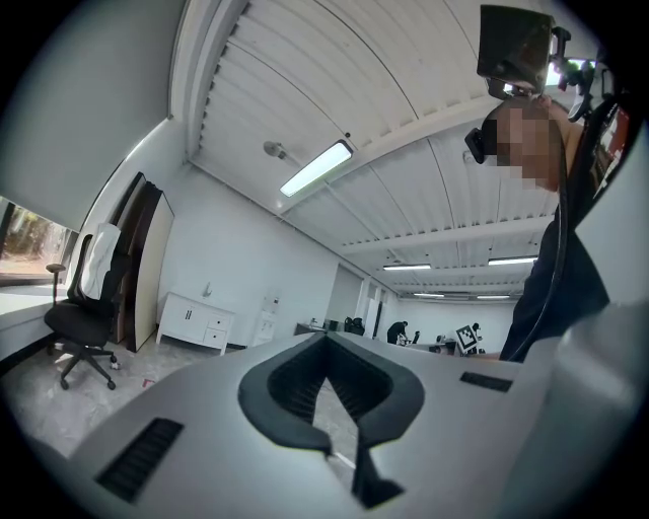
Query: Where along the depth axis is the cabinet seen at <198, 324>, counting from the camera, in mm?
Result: The camera is 1700 mm from the cabinet seen at <198, 324>.
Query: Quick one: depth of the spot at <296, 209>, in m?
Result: I'd say 3.067 m.
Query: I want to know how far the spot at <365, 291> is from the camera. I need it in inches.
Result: The depth is 195.1 in.
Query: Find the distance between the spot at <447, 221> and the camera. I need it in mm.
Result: Somewhere near 2141 mm.
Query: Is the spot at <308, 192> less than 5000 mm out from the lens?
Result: Yes.
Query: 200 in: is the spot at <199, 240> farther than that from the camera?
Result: No.
